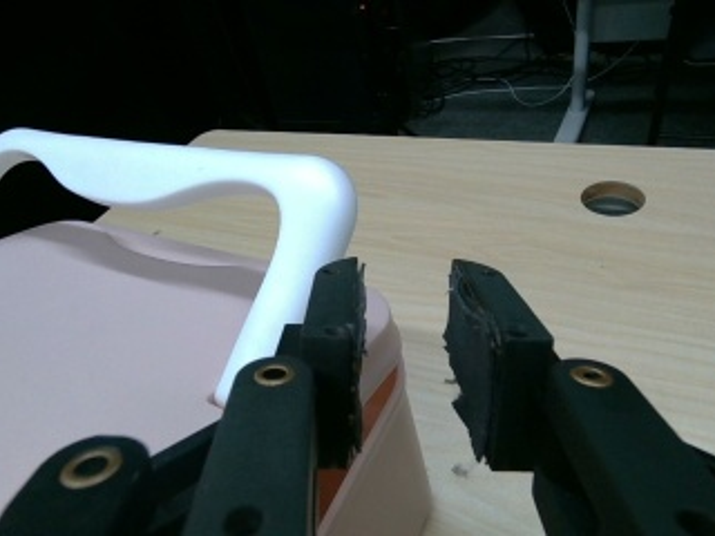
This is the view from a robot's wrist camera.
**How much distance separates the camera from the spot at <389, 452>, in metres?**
0.184 m.

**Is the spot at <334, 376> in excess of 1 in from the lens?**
Yes.

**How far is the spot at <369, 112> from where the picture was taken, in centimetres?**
164.5 cm.

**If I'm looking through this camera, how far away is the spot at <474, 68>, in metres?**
2.090 m.

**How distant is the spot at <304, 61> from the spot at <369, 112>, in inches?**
10.5 in.

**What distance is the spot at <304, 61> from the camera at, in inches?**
60.9 in.

